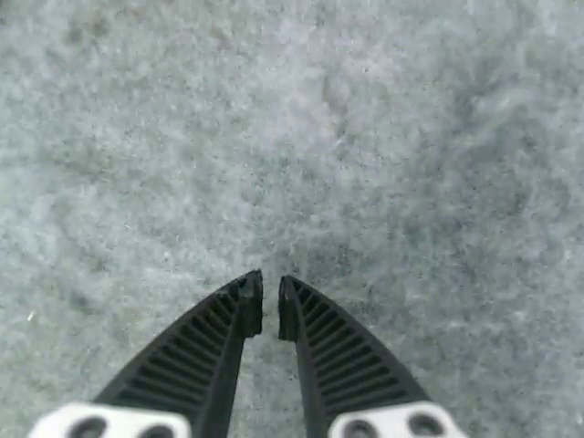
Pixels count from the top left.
Query: From where this photo was taken, how far away is the spot at pixel (154, 21)?
A) 15.3 cm
B) 6.5 cm
C) 10.0 cm
D) 4.3 cm
Result: A)
Query: From where this photo was taken, how far away is the spot at pixel (62, 330)?
A) 9.2 cm
B) 13.8 cm
Result: B)
Query: From where this photo was taken, how far away is the spot at pixel (209, 338)?
A) 4.5 cm
B) 0.9 cm
C) 2.1 cm
D) 10.0 cm
Result: D)
